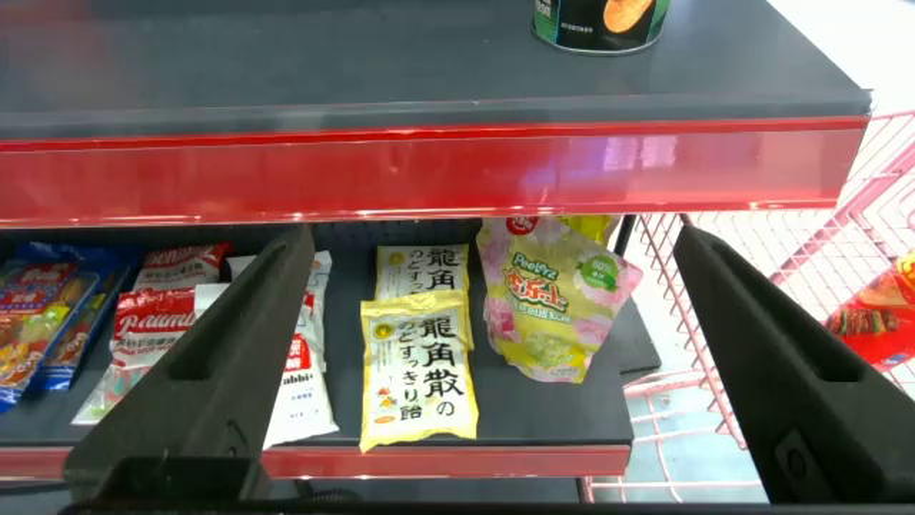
Width across the green pouch, please. Give it in inches.
5.7
In terms of distance to the camera, which is greater: the green pouch or the green can?
green pouch
What is the Euclidean distance between the green can and the green pouch in inches?
11.5
